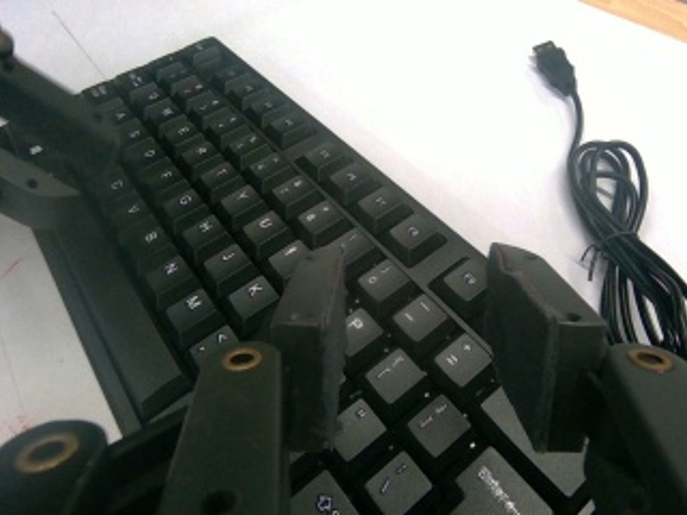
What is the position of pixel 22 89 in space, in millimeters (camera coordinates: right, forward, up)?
(-112, 171, 59)

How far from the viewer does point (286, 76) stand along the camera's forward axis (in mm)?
277

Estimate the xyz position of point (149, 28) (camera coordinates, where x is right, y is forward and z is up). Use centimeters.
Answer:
(-13.3, 32.8, 15.7)

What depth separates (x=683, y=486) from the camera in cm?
4.5

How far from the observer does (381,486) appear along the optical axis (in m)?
0.12

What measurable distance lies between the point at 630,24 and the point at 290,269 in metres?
0.29

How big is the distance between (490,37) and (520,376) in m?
0.27

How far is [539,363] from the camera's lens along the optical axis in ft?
0.24

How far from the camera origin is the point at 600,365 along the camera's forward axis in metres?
0.07

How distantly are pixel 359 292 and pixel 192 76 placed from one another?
0.547ft

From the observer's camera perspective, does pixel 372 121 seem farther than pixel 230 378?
Yes

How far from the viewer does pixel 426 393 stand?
137 mm

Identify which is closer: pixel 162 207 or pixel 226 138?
pixel 162 207

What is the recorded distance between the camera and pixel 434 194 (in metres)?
0.21

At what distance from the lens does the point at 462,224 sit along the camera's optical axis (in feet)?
0.65

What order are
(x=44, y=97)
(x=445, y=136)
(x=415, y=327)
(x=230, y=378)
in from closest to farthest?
(x=230, y=378) → (x=415, y=327) → (x=44, y=97) → (x=445, y=136)

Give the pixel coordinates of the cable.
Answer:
(617,226)
